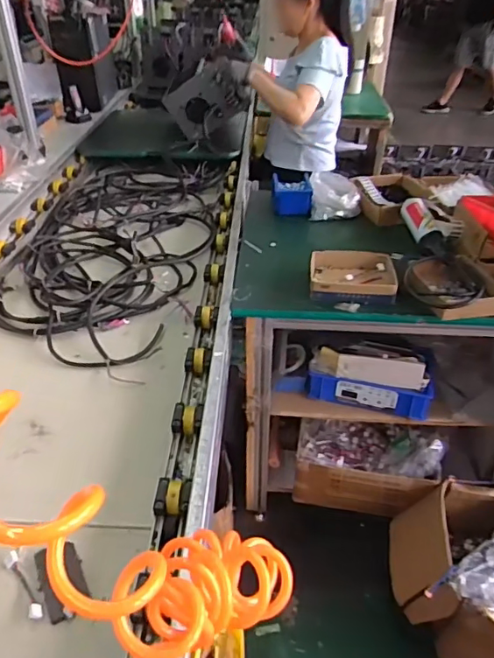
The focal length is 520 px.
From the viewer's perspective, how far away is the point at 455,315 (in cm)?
102.6

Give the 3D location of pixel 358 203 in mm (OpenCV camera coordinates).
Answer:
(309, -347, 1424)

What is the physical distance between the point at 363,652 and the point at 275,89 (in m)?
1.708

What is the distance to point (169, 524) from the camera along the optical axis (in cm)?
69.8

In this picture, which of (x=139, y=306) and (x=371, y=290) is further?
(x=139, y=306)

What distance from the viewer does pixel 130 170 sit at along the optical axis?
6.324ft

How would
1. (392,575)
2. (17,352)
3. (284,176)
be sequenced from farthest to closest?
(284,176)
(392,575)
(17,352)

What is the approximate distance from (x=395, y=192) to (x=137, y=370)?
3.229 feet

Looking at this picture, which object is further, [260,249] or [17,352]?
[260,249]

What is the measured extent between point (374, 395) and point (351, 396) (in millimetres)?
58

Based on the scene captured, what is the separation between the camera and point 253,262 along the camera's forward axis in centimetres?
122.2

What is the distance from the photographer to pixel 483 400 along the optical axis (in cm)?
141.7

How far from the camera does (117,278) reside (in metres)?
1.248

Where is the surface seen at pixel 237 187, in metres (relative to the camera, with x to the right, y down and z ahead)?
(-0.029, -0.453, 1.650)

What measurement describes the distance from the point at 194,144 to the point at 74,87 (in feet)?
2.626

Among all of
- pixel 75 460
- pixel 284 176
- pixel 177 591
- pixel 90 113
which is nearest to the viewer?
pixel 177 591

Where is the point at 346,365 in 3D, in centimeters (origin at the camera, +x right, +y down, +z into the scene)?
(24.9, 9.1, 129.0)

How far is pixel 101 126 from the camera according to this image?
2296 mm

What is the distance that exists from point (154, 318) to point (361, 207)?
671 mm

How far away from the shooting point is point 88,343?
1083mm

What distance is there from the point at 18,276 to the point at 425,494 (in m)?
1.188

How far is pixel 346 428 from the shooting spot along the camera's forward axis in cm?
152.2

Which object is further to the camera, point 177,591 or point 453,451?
point 453,451
